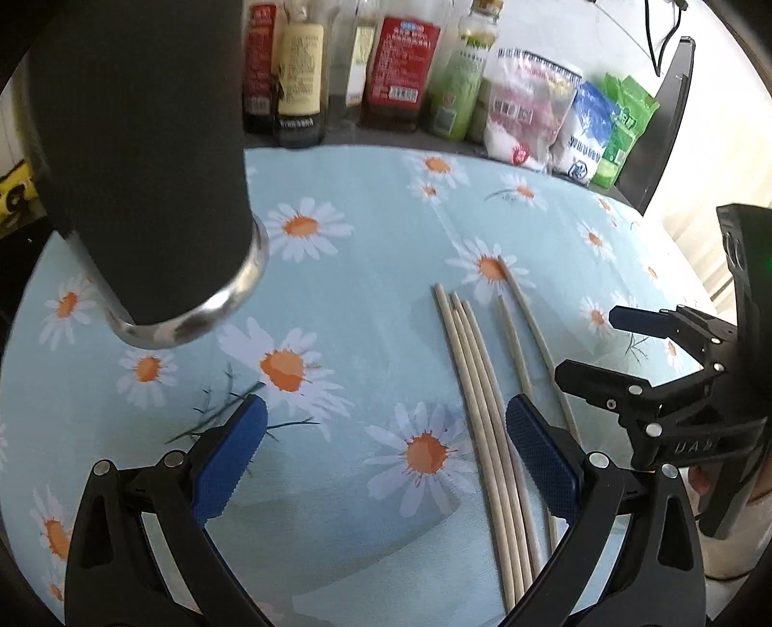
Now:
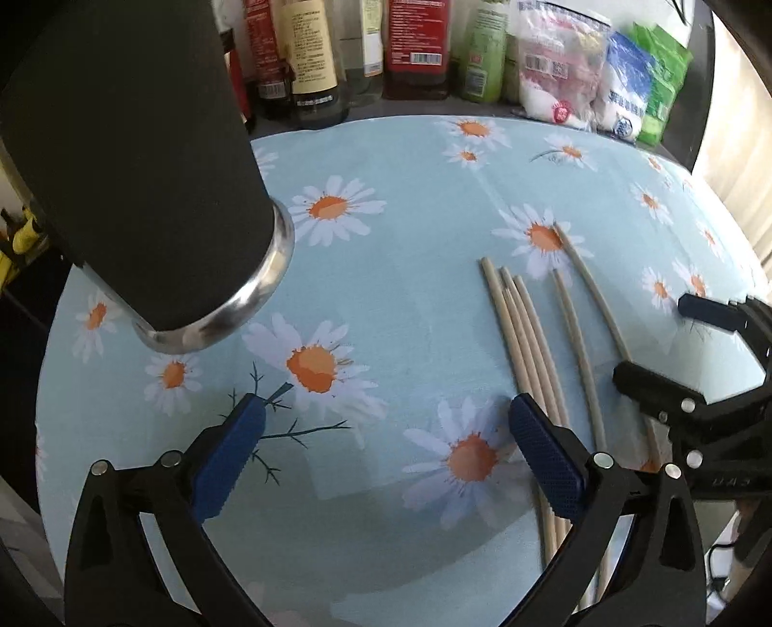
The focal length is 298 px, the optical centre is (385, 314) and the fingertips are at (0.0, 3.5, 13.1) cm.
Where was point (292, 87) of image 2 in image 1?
[278, 105]
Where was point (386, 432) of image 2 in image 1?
[350, 428]
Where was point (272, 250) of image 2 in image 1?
[248, 260]
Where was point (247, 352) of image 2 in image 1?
[222, 352]
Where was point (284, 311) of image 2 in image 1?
[257, 317]
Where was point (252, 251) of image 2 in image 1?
[233, 256]
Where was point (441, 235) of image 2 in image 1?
[400, 261]
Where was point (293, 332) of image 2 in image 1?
[266, 336]
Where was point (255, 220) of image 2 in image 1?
[238, 230]
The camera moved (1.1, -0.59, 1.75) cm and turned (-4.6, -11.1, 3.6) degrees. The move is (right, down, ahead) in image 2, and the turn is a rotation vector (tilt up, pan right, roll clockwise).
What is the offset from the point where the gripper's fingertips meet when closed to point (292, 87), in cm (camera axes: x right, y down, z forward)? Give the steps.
Same point in image 1: (278, 105)
Lens distortion: too large to triangulate
Estimated depth: about 18.8 cm
Right of the camera: about -7.9 cm
Down from the camera: about -19.2 cm
From the fingertips = (right, down, depth) - fingertips = (-7.9, -19.2, 18.8) - (0.0, 3.5, 13.1) = (-7.9, -22.7, 5.7) cm
Would closing now pinch that exact spot? no
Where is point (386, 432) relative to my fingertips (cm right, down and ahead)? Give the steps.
Same point in image 1: (350, 428)
Lens distortion: small
Without the rotation = (350, 428) rotated by (4.6, 11.1, -3.6) degrees = (414, 401)
Shift in y = 401 - 432 = -31 px
Pixels from centre = 401 - 314 = 87 px
Depth = (focal length * move down - pixels from centre * move ahead) / shift = (298 * (-0.59) - 87 * 1.75) / (-31) = (-175.82 - 152.25) / (-31) = -328.07 / (-31) = 10.6 cm
Right of the camera: about 0.0 cm
Down from the camera: about 4.4 cm
From the fingertips = (right, down, depth) - fingertips = (0.0, 4.4, 10.6) - (0.0, 3.5, 13.1) = (0.0, 0.9, -2.5) cm
Would closing now pinch that exact spot? maybe
